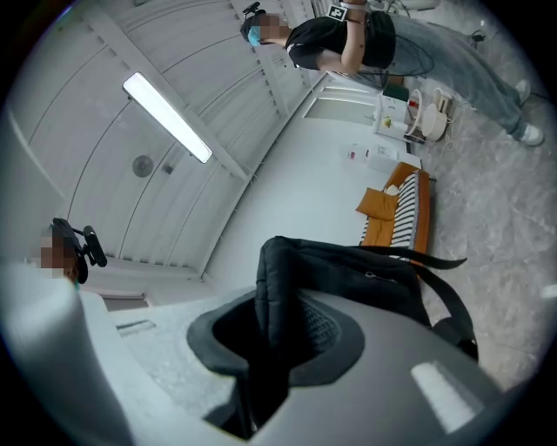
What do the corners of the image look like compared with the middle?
The corners are dark, while the middle is brighter.

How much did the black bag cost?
Can't tell from the photo.

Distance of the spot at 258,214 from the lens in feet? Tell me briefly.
8 feet or so.

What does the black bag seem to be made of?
It seems to be made of fabric.

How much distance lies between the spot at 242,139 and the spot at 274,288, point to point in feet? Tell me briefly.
Estimated: 9 feet.

